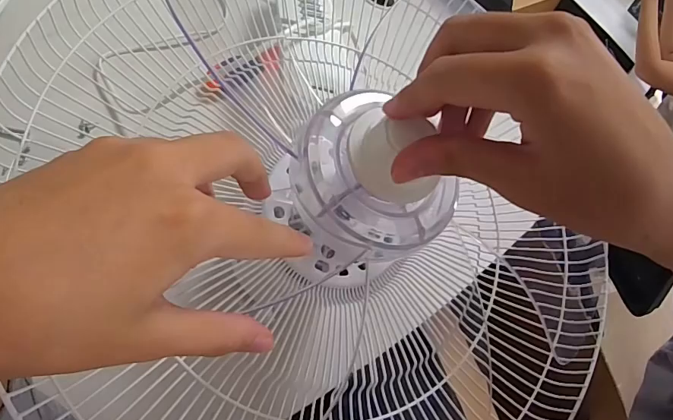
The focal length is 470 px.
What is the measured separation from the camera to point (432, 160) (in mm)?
199

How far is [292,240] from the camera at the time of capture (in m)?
0.205

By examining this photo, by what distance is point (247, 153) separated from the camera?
7.37 inches

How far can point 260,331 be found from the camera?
0.614 feet

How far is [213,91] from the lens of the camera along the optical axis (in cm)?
30.8

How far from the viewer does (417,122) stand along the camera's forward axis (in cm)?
21.6

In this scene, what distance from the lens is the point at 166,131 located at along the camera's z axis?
0.279 metres

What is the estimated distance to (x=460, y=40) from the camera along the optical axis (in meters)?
0.177

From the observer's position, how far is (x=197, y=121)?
0.285m
